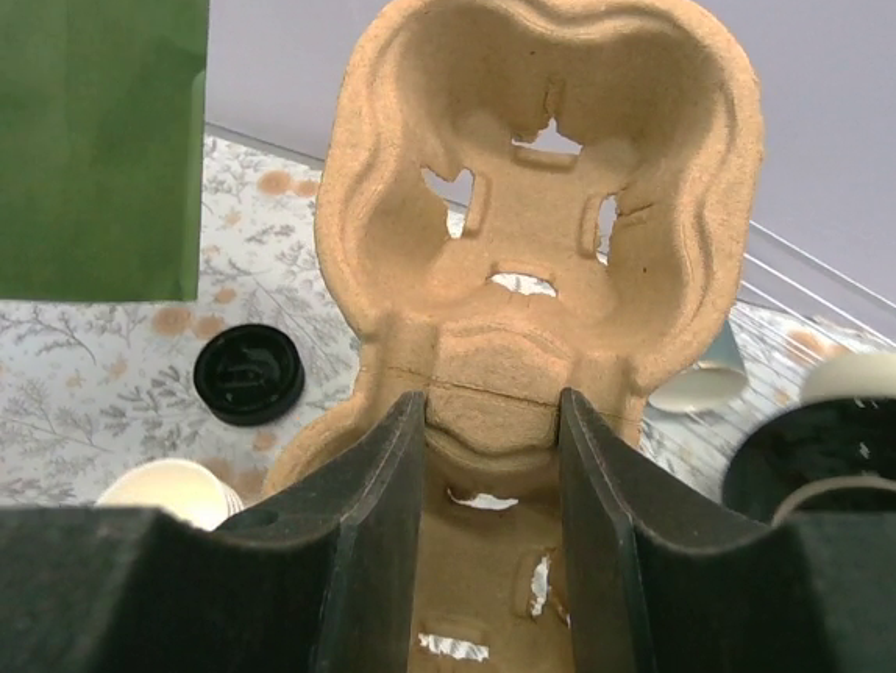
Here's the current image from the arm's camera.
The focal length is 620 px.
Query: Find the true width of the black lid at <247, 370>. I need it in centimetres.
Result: roughly 8.6 cm
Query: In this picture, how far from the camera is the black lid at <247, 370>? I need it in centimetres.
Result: roughly 55.4 cm
